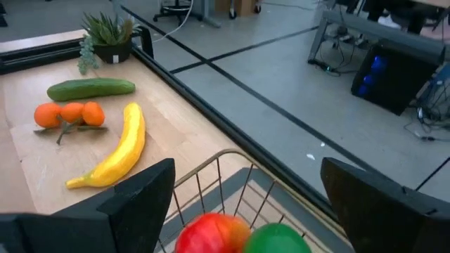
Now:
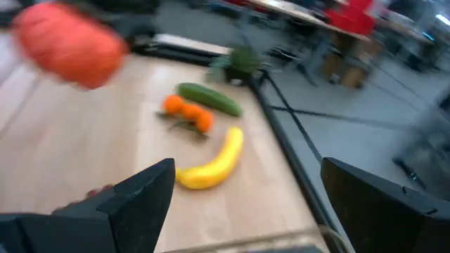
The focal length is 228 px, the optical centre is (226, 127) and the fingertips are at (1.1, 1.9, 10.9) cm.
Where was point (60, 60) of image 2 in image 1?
out of view
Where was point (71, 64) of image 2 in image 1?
out of view
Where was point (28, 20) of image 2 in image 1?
out of view
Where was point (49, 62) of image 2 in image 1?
out of view
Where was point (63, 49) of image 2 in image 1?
out of view
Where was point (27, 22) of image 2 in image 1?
out of view
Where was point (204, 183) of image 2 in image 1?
[117, 173]
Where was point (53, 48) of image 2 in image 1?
out of view
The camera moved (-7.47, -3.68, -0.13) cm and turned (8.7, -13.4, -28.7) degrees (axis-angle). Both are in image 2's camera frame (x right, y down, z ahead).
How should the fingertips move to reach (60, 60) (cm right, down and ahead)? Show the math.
Same point in image 1: out of view, so can't triangulate
Depth ≈ 17.5 cm
Right of the camera ≈ -12.9 cm
Down from the camera ≈ -5.2 cm
From the fingertips = (right, down, depth) − fingertips = (-12.9, -5.2, 17.5) − (1.1, 1.9, 10.9) = (-14.0, -7.1, 6.6) cm
Would closing now pinch that exact spot? no
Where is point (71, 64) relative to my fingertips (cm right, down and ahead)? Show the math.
Same point in image 1: out of view, so can't triangulate
Depth ≈ 17.8 cm
Right of the camera ≈ -12.3 cm
Down from the camera ≈ -5.0 cm
From the fingertips = (right, down, depth) − fingertips = (-12.3, -5.0, 17.8) − (1.1, 1.9, 10.9) = (-13.4, -6.9, 6.9) cm
Would closing now pinch that exact spot? no
